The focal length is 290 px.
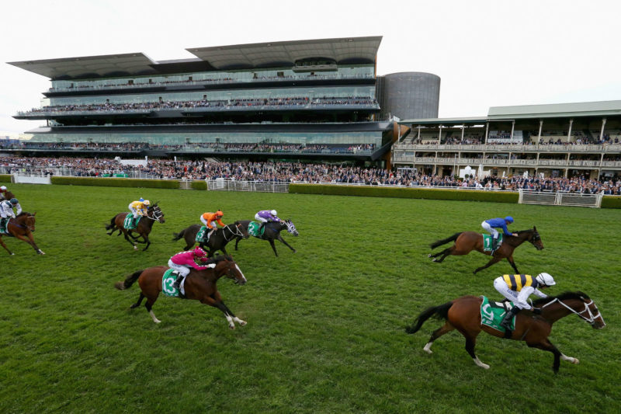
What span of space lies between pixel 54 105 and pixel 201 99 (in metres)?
29.7

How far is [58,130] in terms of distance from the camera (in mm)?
49594

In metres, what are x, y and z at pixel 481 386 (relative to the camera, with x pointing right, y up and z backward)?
(2.13, -2.24, -3.66)

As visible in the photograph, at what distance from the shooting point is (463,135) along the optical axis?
116 ft

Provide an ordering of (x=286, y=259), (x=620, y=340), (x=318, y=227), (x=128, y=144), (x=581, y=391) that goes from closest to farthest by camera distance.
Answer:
1. (x=581, y=391)
2. (x=620, y=340)
3. (x=286, y=259)
4. (x=318, y=227)
5. (x=128, y=144)

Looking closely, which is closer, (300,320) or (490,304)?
(490,304)

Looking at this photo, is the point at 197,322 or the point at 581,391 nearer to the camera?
the point at 581,391

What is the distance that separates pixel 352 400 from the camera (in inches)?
135

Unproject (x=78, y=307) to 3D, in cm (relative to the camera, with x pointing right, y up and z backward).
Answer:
(-428, -186, -542)

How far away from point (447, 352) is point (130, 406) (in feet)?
13.7

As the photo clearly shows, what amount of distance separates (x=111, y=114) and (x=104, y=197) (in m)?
35.9

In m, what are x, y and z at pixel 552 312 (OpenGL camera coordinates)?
(3.18, -1.39, -3.86)

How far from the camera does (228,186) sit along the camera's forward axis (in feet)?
79.5

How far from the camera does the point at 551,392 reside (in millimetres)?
3584

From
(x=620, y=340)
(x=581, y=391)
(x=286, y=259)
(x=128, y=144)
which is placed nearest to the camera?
(x=581, y=391)

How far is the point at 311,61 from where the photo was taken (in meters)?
42.4

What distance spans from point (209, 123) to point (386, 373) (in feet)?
148

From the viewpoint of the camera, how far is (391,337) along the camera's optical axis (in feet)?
15.1

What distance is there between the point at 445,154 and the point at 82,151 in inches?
2073

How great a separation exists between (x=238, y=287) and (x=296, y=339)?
7.75 feet

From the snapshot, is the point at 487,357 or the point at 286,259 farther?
the point at 286,259

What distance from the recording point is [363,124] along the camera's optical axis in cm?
3822

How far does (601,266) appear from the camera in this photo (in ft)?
24.5
